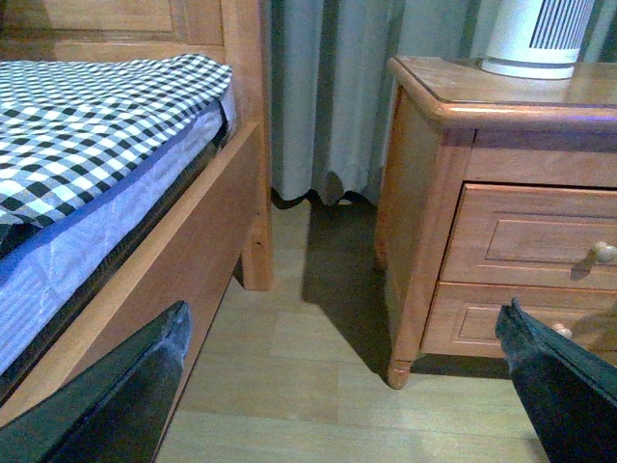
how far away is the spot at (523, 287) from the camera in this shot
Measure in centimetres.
51.8 cm
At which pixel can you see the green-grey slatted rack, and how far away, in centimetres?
I can't find the green-grey slatted rack in this picture.
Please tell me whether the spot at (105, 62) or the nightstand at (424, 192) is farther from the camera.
The spot at (105, 62)
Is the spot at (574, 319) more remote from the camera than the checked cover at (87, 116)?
Yep
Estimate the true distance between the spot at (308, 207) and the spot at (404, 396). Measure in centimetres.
68.8 cm
